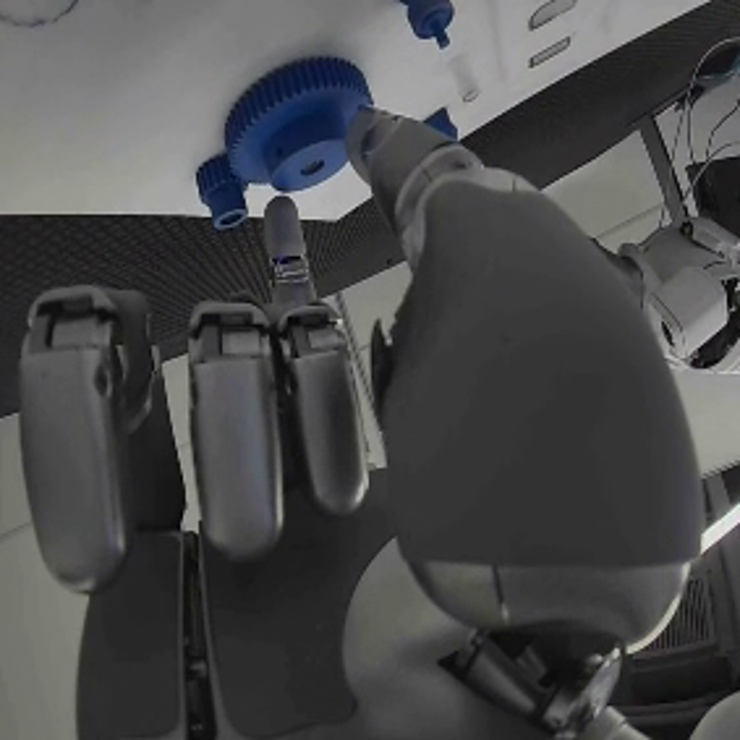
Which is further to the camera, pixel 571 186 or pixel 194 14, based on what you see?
pixel 571 186

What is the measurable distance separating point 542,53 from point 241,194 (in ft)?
0.559

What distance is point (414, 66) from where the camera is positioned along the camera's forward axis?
12.9 cm

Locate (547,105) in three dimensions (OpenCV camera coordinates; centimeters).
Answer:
(17.1, -19.3, 26.6)

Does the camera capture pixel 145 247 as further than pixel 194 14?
Yes

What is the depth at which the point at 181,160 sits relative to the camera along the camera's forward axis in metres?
0.121

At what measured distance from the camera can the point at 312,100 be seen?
0.109 metres

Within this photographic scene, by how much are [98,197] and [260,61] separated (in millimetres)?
82

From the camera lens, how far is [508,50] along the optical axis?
135 mm

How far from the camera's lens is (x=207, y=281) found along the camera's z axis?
0.324m

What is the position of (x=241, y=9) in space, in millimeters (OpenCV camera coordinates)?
(-36, -75, 69)

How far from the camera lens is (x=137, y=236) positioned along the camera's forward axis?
0.169 metres

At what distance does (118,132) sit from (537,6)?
171mm

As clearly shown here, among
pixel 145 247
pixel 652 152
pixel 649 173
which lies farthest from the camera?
pixel 649 173

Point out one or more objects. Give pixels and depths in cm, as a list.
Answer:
- gear (299, 118): 11.4 cm

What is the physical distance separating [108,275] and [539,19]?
0.917 feet

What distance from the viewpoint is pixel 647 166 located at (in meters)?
0.990

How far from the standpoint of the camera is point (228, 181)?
0.133 meters
